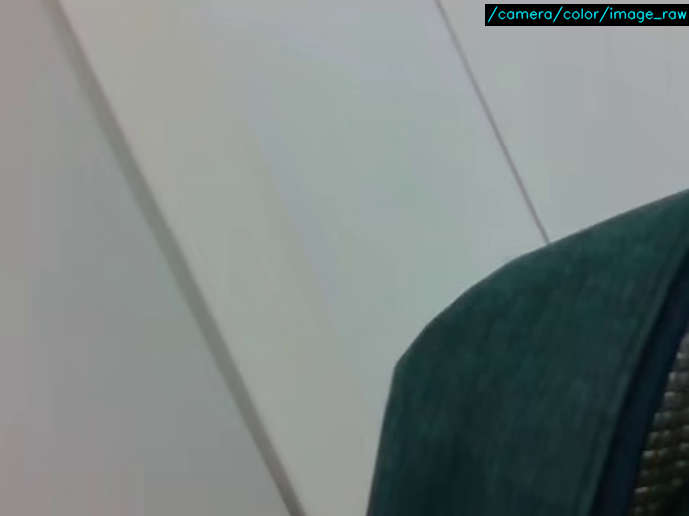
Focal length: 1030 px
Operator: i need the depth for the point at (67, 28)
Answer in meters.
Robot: 1.52
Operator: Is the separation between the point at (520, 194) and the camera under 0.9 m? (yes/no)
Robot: yes
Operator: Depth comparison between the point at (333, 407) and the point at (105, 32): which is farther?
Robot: point at (105, 32)
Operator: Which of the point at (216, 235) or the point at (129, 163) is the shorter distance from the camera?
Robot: point at (216, 235)
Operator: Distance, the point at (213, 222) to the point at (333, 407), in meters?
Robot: 0.28
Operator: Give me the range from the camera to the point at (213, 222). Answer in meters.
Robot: 1.28
